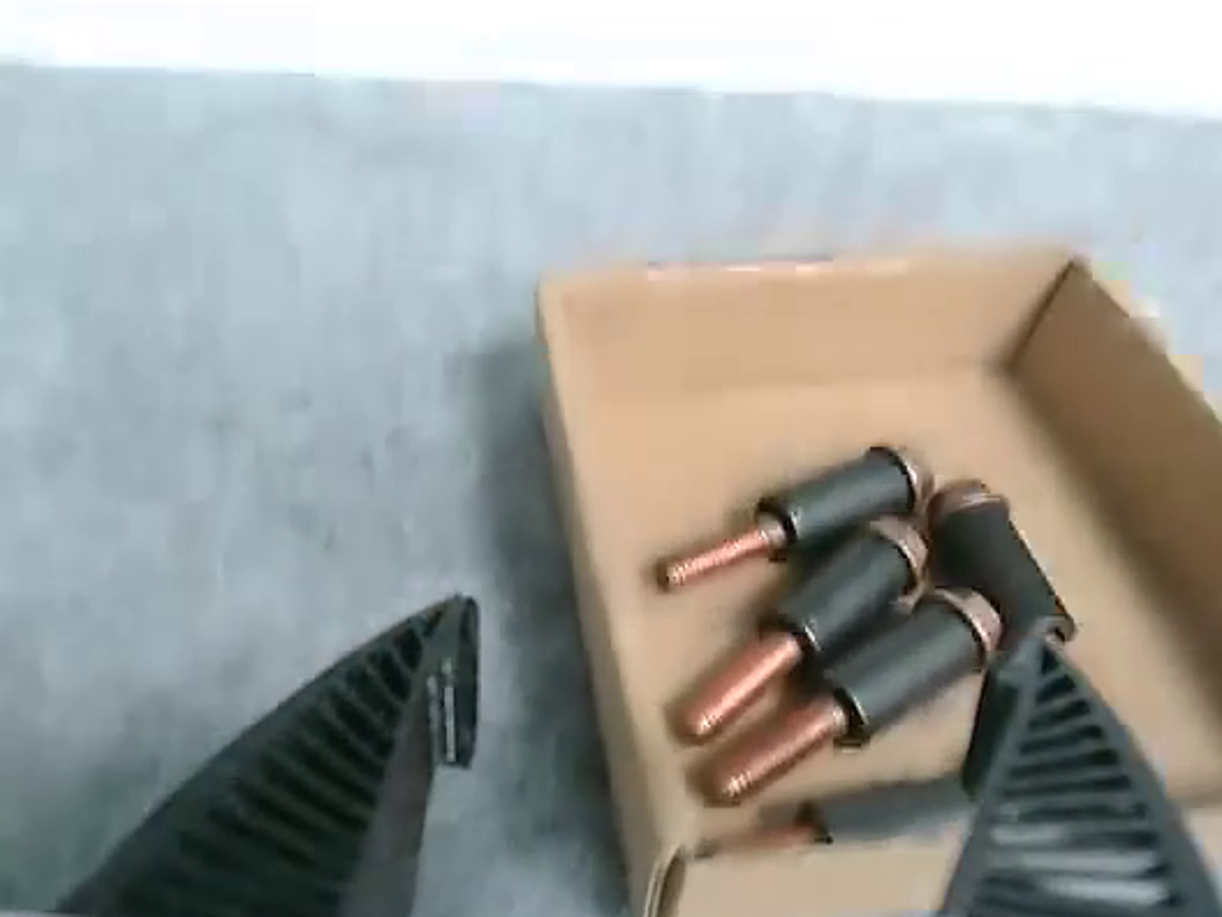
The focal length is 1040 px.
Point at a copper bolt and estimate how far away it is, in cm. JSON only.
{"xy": [776, 746], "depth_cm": 21.2}
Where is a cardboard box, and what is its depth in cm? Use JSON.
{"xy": [709, 383], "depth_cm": 29.5}
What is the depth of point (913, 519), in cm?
25.7
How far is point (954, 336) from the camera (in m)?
0.300
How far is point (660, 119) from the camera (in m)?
0.414
